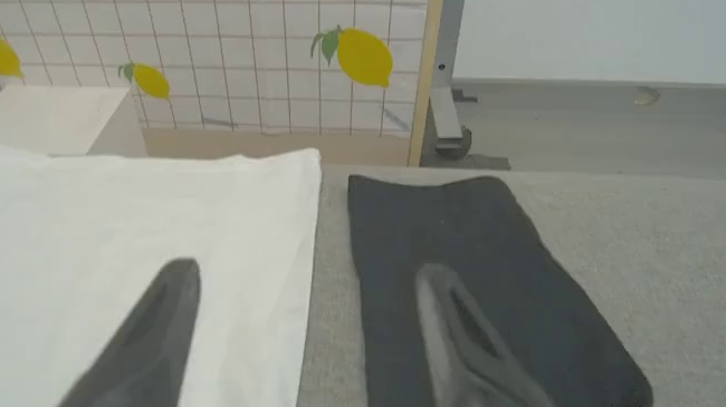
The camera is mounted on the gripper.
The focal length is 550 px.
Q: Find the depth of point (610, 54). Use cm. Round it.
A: 99 centimeters
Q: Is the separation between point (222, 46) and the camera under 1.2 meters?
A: yes
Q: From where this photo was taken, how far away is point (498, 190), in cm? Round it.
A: 35 centimeters
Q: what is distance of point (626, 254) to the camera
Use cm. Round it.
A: 31 centimeters
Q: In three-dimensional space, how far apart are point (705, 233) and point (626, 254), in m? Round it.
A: 0.06 meters
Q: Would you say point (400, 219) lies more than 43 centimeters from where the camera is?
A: no
